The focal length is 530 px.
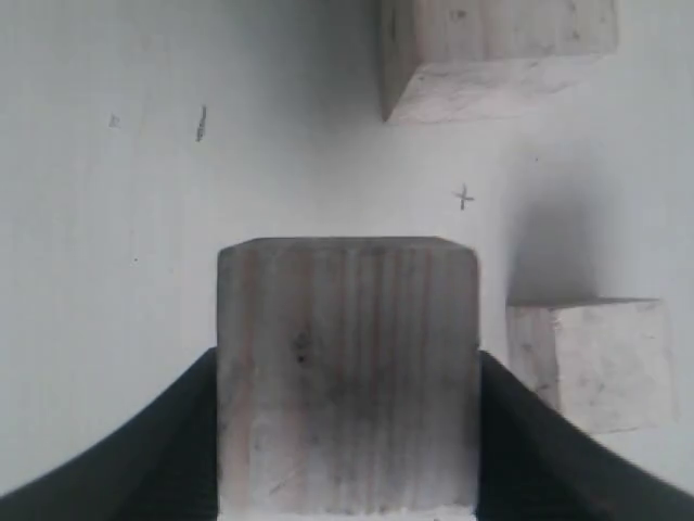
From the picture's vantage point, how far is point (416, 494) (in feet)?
0.216

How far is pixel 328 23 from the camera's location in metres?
0.213

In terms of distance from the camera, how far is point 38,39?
20.6cm

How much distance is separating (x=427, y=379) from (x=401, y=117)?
0.433 feet

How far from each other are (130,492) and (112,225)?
154 millimetres

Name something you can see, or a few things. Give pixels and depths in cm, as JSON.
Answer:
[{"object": "smallest cube", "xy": [592, 358], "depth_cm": 17.1}]

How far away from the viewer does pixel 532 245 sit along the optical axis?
0.212 m

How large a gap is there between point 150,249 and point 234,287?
4.95 inches

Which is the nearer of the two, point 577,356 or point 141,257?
point 577,356

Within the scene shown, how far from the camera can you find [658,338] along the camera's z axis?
0.570ft

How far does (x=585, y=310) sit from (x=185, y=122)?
0.158 metres

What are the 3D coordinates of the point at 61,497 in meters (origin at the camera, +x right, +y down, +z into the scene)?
(-0.034, 0.031, 0.064)

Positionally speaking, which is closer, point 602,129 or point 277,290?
point 277,290

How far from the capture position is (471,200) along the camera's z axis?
211mm

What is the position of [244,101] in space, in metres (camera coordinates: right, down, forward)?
(-0.039, -0.053, 0.208)

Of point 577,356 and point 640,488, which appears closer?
point 640,488

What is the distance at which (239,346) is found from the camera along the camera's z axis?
0.088 meters

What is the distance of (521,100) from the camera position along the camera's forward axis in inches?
7.60
